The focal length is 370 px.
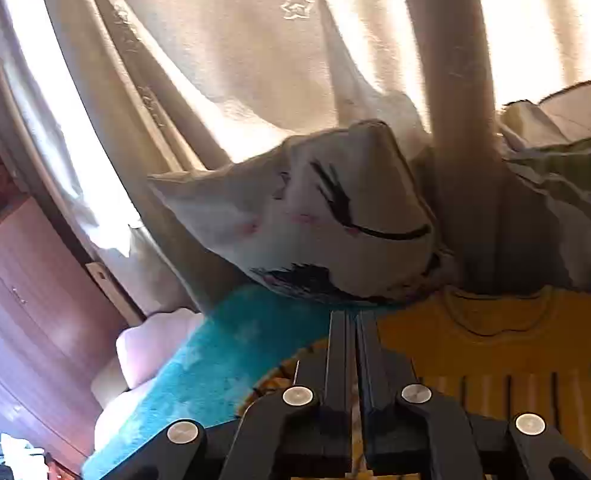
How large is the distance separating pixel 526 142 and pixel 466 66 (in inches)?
3.14

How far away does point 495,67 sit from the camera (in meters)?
0.241

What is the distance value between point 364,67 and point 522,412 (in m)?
0.331

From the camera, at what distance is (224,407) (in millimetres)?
438

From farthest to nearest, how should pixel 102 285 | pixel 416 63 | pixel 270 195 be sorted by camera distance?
pixel 102 285 > pixel 270 195 > pixel 416 63

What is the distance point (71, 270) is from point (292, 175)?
166.0cm

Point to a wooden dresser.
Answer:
(2, 315)

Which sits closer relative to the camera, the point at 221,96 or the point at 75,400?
the point at 221,96

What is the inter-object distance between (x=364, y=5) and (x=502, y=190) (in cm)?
22.1

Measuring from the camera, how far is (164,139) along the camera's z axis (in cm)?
60.0

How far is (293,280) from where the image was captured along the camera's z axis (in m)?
0.455

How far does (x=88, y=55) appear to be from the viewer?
20.39 inches

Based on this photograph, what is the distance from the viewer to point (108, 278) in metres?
1.377

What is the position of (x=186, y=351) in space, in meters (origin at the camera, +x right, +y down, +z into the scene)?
(-0.188, 0.188, 0.590)

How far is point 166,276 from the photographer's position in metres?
1.238

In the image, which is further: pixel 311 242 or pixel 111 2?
pixel 111 2

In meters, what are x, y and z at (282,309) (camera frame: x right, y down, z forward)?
(-0.021, 0.107, 0.564)

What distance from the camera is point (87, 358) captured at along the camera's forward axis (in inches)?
61.42
